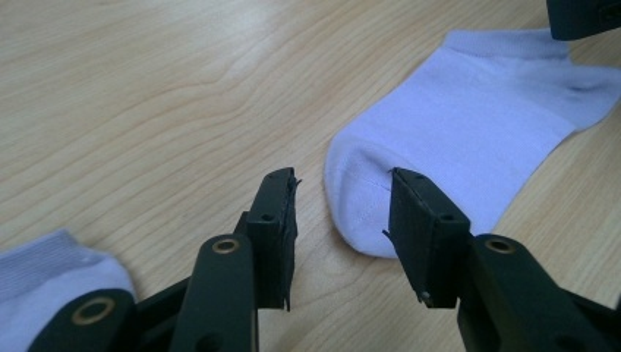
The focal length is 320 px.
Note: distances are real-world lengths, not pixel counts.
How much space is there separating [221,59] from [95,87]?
0.233 feet

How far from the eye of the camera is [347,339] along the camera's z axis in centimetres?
11.9

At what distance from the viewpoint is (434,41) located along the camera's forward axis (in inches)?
8.02

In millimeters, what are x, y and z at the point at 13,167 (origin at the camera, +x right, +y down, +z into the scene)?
(-140, -4, 149)

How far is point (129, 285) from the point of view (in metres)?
0.120

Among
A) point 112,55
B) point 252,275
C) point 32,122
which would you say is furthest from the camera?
point 112,55

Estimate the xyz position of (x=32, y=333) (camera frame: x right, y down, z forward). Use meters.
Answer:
(-0.098, 0.055, 0.111)

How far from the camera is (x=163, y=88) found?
17.6 cm

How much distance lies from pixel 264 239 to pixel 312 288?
0.061 m

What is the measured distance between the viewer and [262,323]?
0.120 metres

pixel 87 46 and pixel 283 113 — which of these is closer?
pixel 283 113

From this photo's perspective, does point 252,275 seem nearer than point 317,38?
Yes

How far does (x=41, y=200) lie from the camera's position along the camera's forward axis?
5.58 inches

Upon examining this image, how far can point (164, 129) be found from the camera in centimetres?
16.3

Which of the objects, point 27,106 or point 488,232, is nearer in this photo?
point 488,232

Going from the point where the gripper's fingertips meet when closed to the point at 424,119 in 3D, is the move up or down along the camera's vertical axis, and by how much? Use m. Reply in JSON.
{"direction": "up", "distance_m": 0.038}

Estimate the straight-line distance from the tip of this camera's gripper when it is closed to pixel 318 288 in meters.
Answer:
0.040

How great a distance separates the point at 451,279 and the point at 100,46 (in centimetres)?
22.5

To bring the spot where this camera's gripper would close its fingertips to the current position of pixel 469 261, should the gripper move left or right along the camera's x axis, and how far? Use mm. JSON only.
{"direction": "right", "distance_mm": 25}

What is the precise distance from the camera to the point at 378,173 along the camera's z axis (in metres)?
0.145

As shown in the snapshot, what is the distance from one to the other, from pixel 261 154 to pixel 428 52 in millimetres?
126

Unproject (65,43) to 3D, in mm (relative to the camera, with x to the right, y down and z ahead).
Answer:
(-150, -81, 192)

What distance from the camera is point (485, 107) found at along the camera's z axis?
0.174m

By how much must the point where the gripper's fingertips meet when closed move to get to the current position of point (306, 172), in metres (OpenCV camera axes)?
(-0.011, -0.009, 0.040)

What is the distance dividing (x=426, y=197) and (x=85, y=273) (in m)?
0.127

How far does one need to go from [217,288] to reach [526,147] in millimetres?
169

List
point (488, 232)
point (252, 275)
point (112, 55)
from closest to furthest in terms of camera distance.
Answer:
point (252, 275)
point (488, 232)
point (112, 55)
